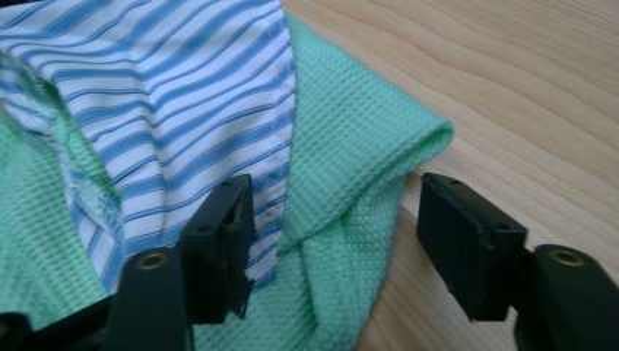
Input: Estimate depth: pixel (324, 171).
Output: ~9.8 cm.
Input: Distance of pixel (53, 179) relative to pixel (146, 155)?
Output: ~3.7 cm.
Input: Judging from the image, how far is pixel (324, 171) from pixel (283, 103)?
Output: ~2.7 cm.
